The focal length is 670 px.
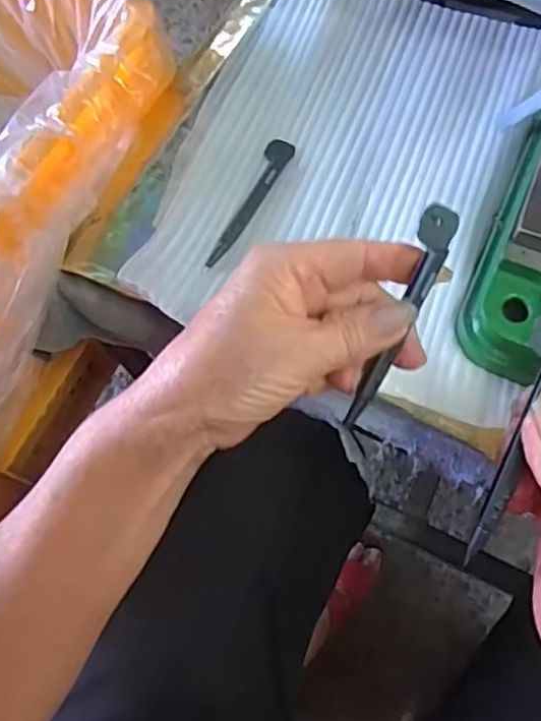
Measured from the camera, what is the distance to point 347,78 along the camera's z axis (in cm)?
41.4

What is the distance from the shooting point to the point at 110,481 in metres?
0.266

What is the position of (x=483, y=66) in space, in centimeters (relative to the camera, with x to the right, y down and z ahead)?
(13.5, -18.7, 40.5)

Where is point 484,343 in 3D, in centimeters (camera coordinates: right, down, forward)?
(10.8, -0.9, 33.4)

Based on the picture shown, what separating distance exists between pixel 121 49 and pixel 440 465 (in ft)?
0.982

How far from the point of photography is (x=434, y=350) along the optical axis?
34.5 cm

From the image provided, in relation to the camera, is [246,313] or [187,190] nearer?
[246,313]

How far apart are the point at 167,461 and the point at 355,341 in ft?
0.285

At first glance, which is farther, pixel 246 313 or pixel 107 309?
pixel 107 309

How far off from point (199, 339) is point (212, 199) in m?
0.159

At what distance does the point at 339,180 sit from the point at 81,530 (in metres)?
0.238

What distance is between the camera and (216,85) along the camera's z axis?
0.419 metres

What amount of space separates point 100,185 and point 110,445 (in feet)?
0.701

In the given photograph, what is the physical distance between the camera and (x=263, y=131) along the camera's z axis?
40.5 cm

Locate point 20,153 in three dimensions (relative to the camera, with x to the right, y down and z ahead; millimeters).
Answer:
(-136, -114, 370)

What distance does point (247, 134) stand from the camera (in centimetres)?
40.4

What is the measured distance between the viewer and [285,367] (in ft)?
0.842

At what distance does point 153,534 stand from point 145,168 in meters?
0.221

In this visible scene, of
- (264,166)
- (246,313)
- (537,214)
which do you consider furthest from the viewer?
(264,166)

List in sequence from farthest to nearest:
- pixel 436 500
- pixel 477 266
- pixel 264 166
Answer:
1. pixel 436 500
2. pixel 264 166
3. pixel 477 266

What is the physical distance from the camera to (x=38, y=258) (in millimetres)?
382

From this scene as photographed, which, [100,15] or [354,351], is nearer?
[354,351]

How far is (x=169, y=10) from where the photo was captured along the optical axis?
1125 millimetres
